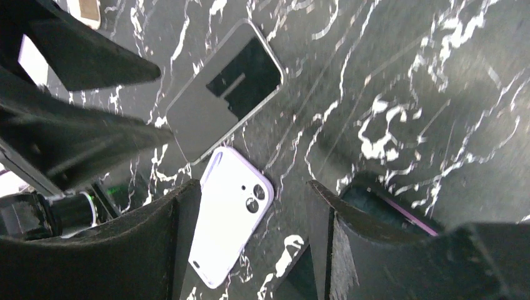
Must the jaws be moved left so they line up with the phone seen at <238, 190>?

Yes.

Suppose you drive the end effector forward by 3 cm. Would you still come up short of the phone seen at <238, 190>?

Yes.

